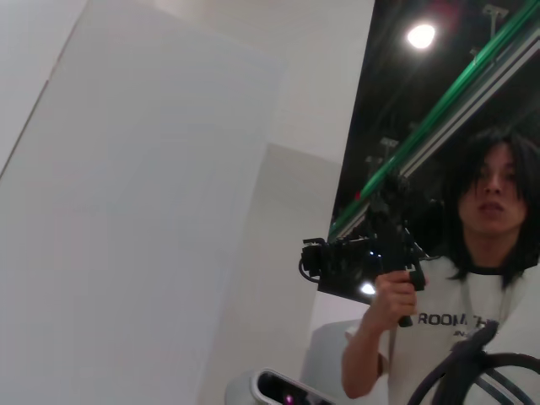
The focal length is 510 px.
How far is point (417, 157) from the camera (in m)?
4.08
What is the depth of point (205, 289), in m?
0.81
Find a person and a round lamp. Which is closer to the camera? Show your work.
Person: at (472, 279), depth ≈ 101.9 cm
Round lamp: at (421, 35), depth ≈ 383.5 cm
Depths: 101.9 < 383.5
Closer to the camera: person
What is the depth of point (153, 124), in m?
0.89
